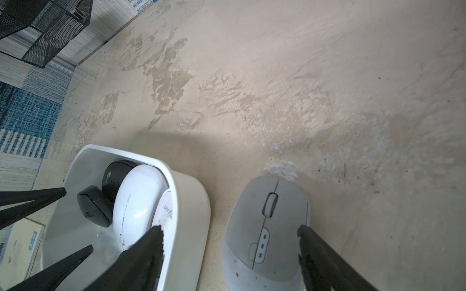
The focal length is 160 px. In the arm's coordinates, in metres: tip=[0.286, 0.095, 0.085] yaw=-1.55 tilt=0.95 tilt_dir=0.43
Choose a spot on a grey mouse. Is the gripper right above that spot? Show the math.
Grey mouse: pixel (261, 251)
Where the gripper would land: (253, 232)
Offset right in the picture ≈ 0.005 m
Offset up in the picture ≈ -0.011 m
Picture right, in the arm's axes = (cos(yaw), sin(yaw)) = (cos(-1.55), sin(-1.55)) = (0.021, -1.000)
Picture up, in the arm's axes = (-sin(yaw), cos(yaw)) = (1.000, 0.021)
Move = offset right × picture right + offset up × picture up = 0.005 × (0.021, -1.000) + (-0.011) × (1.000, 0.021) = (-0.011, -0.005) m
New position = tip + move = (0.286, 0.095) + (-0.011, -0.005) = (0.275, 0.090) m
Length of the move = √((-0.011)² + (-0.005)²) = 0.012 m
Lined up (within 0.02 m)? 0.012 < 0.02, so yes
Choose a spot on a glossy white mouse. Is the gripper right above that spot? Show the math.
Glossy white mouse: pixel (143, 187)
Where the gripper would land: (253, 232)
Offset right in the picture ≈ -0.145 m
Offset up in the picture ≈ 0.040 m
Picture right, in the arm's axes = (cos(yaw), sin(yaw)) = (cos(-1.55), sin(-1.55)) = (0.021, -1.000)
Picture up, in the arm's axes = (-sin(yaw), cos(yaw)) = (1.000, 0.021)
Move = offset right × picture right + offset up × picture up = -0.145 × (0.021, -1.000) + 0.040 × (1.000, 0.021) = (0.037, 0.146) m
New position = tip + move = (0.286, 0.095) + (0.037, 0.146) = (0.323, 0.241) m
Length of the move = √(0.037² + 0.146²) = 0.151 m
Lined up (within 0.02 m)? 0.151 ≥ 0.02, so no
